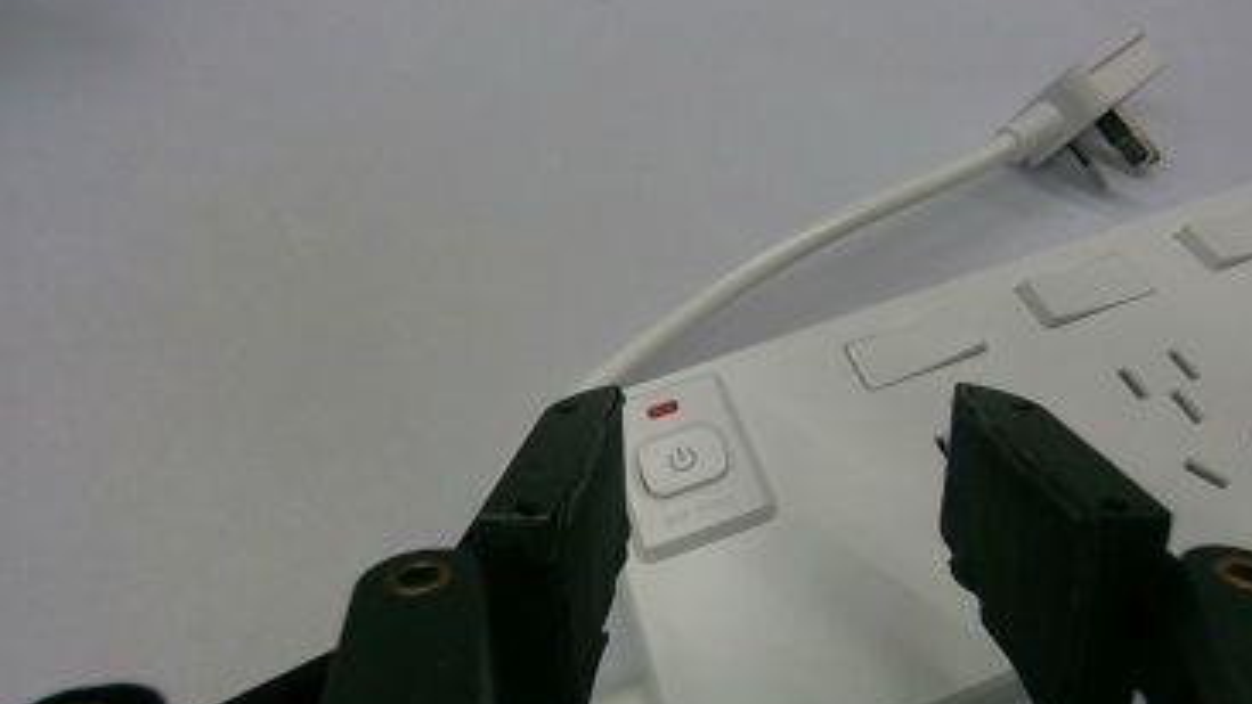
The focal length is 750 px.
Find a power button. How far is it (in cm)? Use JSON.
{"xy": [682, 463], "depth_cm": 15.3}
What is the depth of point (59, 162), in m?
0.28
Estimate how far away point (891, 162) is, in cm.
24.0
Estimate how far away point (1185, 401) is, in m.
0.15
